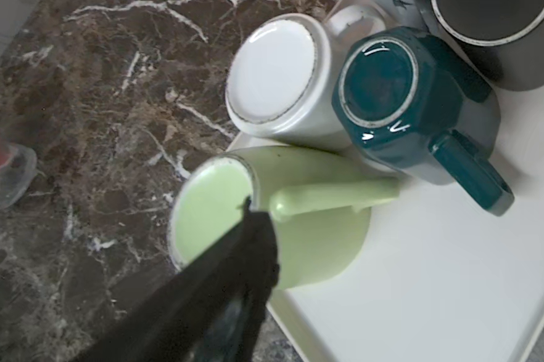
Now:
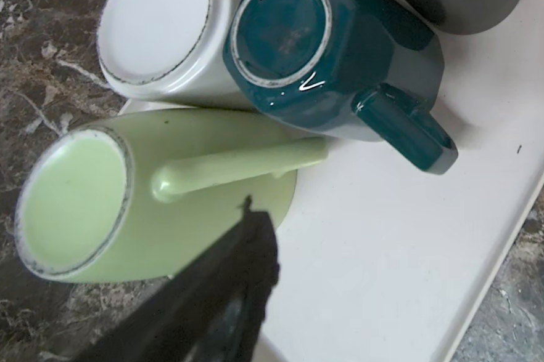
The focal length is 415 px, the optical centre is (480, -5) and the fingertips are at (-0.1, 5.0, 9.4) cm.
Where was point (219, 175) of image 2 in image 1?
[318, 202]
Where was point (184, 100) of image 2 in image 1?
[288, 139]
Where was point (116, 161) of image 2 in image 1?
[245, 184]
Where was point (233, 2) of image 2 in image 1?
[335, 58]
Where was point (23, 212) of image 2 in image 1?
[174, 222]
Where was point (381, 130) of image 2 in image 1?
[451, 169]
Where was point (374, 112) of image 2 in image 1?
[446, 153]
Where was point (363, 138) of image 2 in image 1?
[431, 180]
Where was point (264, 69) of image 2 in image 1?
[365, 112]
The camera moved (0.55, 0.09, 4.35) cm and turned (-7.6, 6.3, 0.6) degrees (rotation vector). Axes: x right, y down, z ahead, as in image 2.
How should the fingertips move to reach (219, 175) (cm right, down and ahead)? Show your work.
Same point in image 1: (318, 202)
Lens distortion: small
Corrected for the turn = (318, 202) rotated by (7.6, -6.3, -0.6) degrees = (276, 147)
Parallax in x = 276 - 219 = 57 px
Pixels from centre = 276 - 480 = -204 px
Depth = (focal length * move right - pixels from centre * move ahead) / parallax = (415 * 0.55 - (-204) * 4.35) / 57 = (228.25 - (-887.4)) / 57 = 1115.65 / 57 = 19.6 cm
Right of the camera ≈ -12.4 cm
Down from the camera ≈ 8.0 cm
From the fingertips = (right, down, depth) - fingertips = (-12.4, 8.0, 19.6) - (-0.1, 5.0, 9.4) = (-12.3, 3.0, 10.2) cm
Would the fingertips close on that exact spot? no
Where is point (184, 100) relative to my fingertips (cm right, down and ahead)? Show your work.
Same point in image 1: (288, 139)
Lens distortion: small
Corrected for the turn = (288, 139) rotated by (7.6, -6.3, -0.6) degrees = (239, 88)
Parallax in x = 239 - 184 = 55 px
Pixels from centre = 239 - 480 = -241 px
Depth = (focal length * move right - pixels from centre * move ahead) / parallax = (415 * 0.55 - (-241) * 4.35) / 55 = (228.25 - (-1048.35)) / 55 = 1276.6 / 55 = 23.2 cm
Right of the camera ≈ -16.6 cm
Down from the camera ≈ 5.6 cm
From the fingertips = (right, down, depth) - fingertips = (-16.6, 5.6, 23.2) - (-0.1, 5.0, 9.4) = (-16.5, 0.6, 13.8) cm
Would the fingertips close on that exact spot? no
